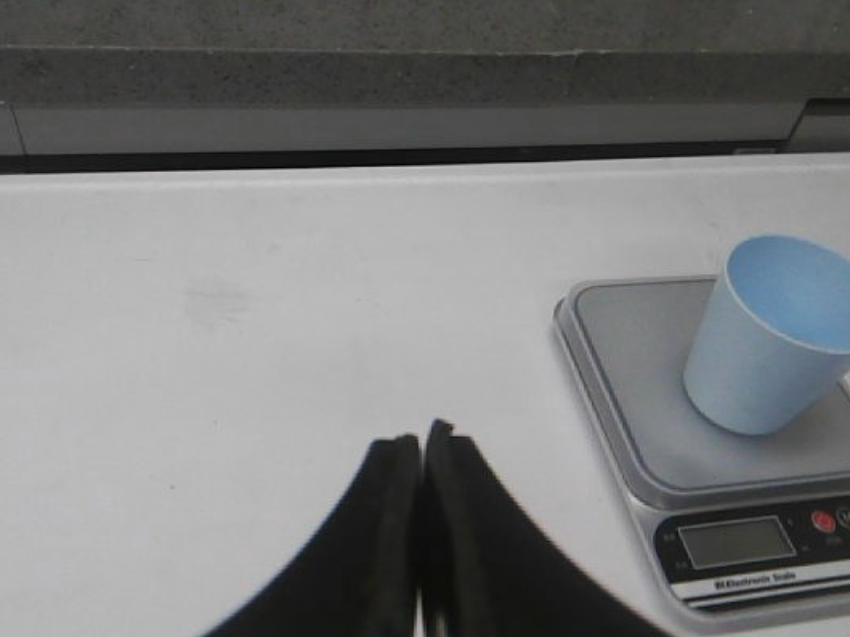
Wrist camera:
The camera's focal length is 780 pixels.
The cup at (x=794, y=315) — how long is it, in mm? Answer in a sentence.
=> The estimate for the length of the cup at (x=794, y=315) is 100 mm.
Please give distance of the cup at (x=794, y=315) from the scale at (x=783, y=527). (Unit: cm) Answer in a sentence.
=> From the cup at (x=794, y=315) to the scale at (x=783, y=527) it is 10.6 cm.
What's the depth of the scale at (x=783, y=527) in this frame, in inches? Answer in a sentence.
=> The camera is separated from the scale at (x=783, y=527) by 15.5 in.
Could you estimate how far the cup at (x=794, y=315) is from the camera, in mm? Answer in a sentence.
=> The cup at (x=794, y=315) sits 407 mm from the camera.
